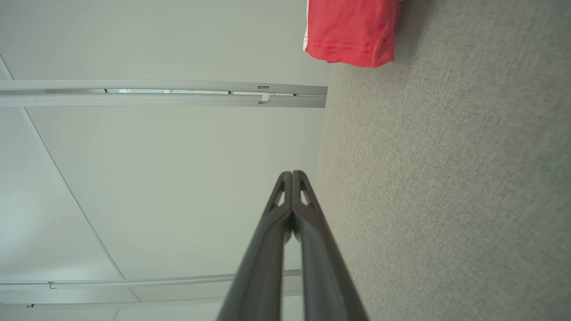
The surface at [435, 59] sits 158 millimetres from the camera.
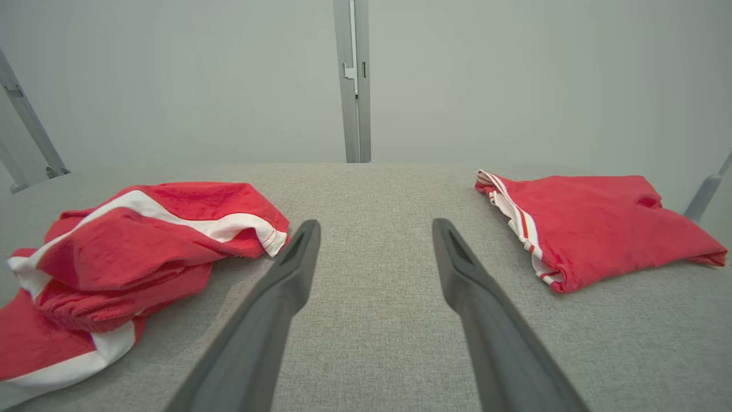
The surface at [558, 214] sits 278 millimetres from the camera.
